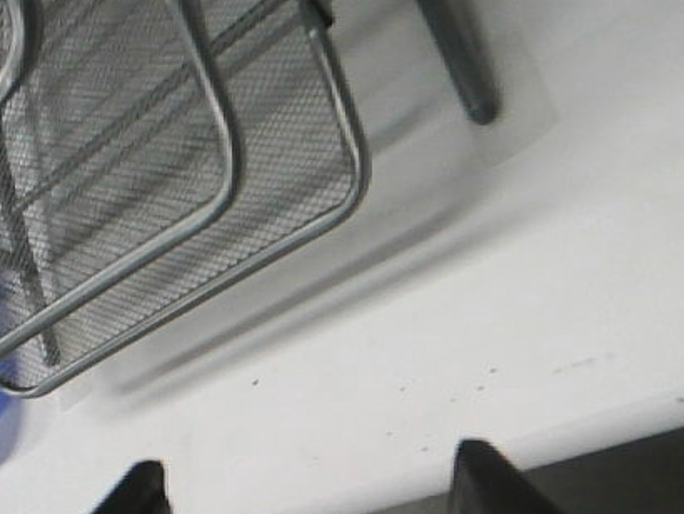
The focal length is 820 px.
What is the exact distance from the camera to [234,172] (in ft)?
0.705

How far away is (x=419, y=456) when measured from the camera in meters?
0.298

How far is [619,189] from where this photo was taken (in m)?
0.264

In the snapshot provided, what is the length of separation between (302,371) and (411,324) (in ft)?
0.184

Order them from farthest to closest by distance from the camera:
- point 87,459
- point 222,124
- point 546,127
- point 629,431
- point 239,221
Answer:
point 87,459, point 239,221, point 546,127, point 629,431, point 222,124

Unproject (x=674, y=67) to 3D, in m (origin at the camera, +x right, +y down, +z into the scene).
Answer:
(0.101, -0.057, 0.259)

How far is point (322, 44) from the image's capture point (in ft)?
0.844

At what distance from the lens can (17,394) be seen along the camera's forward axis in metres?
0.393

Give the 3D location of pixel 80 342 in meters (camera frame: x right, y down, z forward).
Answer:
(-0.125, 0.041, 0.386)

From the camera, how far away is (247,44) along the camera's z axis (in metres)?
0.366

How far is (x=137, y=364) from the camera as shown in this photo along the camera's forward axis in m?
0.415

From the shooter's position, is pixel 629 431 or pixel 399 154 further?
pixel 399 154

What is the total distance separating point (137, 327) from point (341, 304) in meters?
0.087

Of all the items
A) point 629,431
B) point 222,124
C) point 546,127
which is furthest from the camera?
point 546,127

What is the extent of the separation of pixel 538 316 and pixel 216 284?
11.8 cm

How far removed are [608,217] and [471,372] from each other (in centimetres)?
6.9

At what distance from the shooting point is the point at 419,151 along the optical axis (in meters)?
0.314

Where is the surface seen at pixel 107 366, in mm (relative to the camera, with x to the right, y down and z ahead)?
(-125, 58, 432)

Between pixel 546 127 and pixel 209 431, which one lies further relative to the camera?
pixel 209 431

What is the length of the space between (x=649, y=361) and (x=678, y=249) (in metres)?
0.034

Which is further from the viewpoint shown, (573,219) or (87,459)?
(87,459)

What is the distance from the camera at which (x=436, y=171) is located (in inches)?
12.13

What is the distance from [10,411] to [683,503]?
2.483ft
